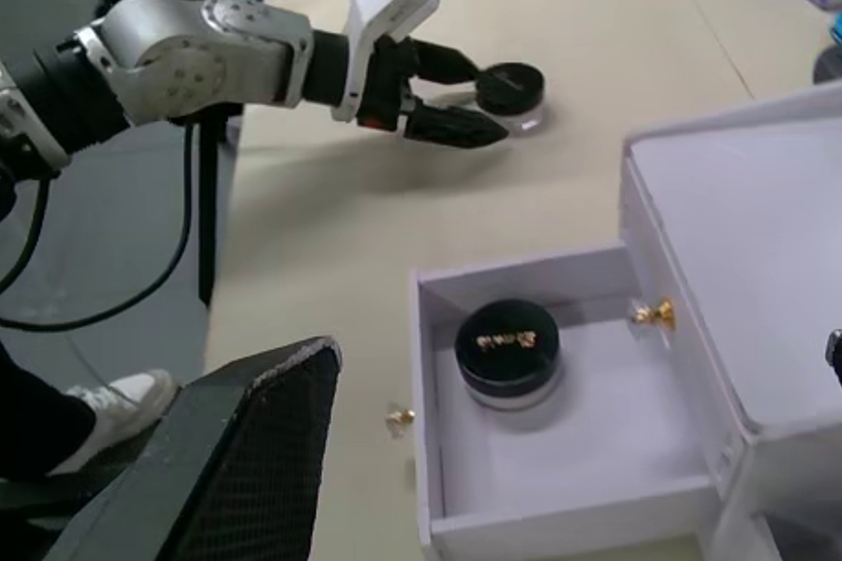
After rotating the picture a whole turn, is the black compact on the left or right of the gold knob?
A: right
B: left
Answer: B
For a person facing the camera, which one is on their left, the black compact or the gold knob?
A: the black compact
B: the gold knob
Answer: B
